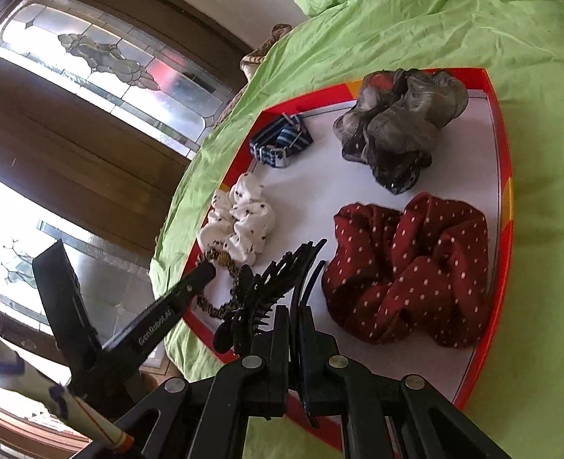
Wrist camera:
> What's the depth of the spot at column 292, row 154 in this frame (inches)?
About 9.6in.
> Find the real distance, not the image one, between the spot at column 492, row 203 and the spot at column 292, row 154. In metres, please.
That's roughly 0.187m.
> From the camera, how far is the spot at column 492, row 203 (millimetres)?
103mm or so.
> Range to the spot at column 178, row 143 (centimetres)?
Depth: 87.0cm.
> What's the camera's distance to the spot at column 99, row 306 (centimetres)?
77.6cm.
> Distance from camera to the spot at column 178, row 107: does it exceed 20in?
Yes.
